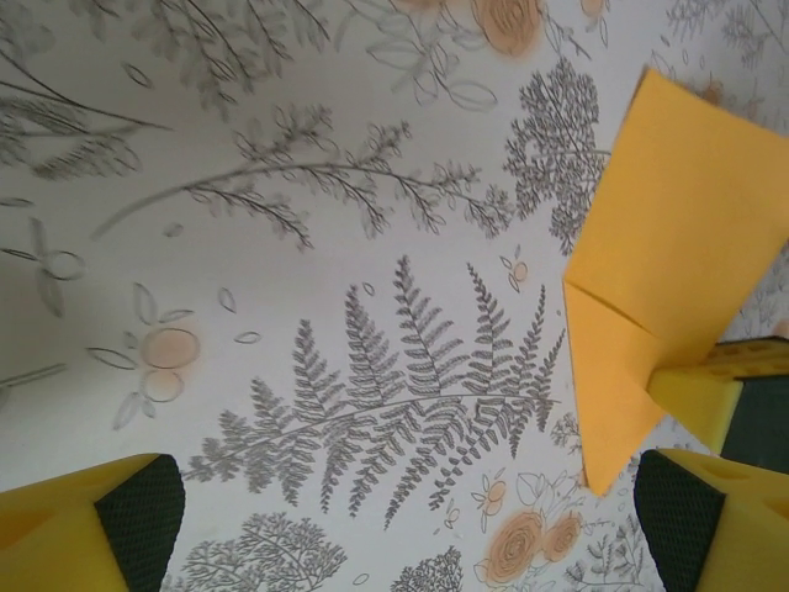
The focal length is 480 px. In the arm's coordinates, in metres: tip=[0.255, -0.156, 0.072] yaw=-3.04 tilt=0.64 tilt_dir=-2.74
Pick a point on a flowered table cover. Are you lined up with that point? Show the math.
Flowered table cover: pixel (371, 371)
Going straight down, the gripper lands at: (288, 371)
Offset right in the picture: about 0.028 m
Offset up in the picture: about -0.008 m
Picture right, in the arm's axes = (cos(yaw), sin(yaw)) = (cos(-3.04), sin(-3.04)) = (-0.995, -0.101)
Picture up, in the arm's axes = (-sin(yaw), cos(yaw)) = (0.101, -0.995)
Move = offset right * picture right + offset up * picture up = 0.028 * (-0.995, -0.101) + (-0.008) * (0.101, -0.995) = (-0.029, 0.005) m
Target = tip + move = (0.255, -0.156) + (-0.029, 0.005) = (0.226, -0.151) m
Distance to move = sqrt((-0.029)^2 + 0.005^2) = 0.029 m
Lined up (within 0.02 m)? 0.029 >= 0.02, so no
